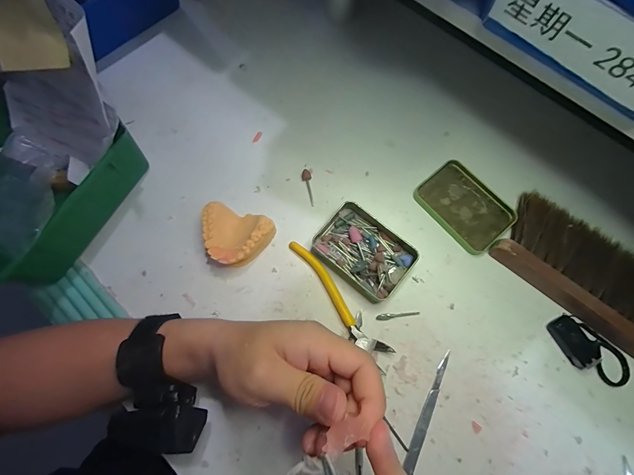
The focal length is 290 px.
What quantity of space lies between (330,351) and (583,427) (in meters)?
0.28

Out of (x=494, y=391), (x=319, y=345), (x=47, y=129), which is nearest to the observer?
(x=319, y=345)

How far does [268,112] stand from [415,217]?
0.22 metres

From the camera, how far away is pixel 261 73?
387 mm

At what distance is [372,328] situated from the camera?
0.29 m

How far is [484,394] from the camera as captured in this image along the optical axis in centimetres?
27.9

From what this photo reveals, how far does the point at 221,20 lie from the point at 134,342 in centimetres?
43.3

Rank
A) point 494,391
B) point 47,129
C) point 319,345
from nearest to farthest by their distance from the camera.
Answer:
point 319,345, point 494,391, point 47,129

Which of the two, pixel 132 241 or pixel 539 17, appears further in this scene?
pixel 132 241

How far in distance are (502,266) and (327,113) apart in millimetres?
272

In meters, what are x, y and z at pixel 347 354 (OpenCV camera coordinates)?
(0.019, 0.074, 0.184)

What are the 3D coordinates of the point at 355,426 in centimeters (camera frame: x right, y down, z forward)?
(2.1, 10.5, 16.2)

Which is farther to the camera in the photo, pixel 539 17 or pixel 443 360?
pixel 443 360

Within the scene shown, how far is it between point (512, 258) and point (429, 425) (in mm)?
181

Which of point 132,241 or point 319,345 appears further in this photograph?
point 132,241

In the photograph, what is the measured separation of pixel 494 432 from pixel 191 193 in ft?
1.28

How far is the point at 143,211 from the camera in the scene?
32.7cm

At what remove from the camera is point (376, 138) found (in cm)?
36.0

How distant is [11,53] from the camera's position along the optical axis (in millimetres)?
236

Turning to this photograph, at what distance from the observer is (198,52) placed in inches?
15.30

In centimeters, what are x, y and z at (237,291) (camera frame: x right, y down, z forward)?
(-8.3, 5.7, 30.6)

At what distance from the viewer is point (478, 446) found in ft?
0.88

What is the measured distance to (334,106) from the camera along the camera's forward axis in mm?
377
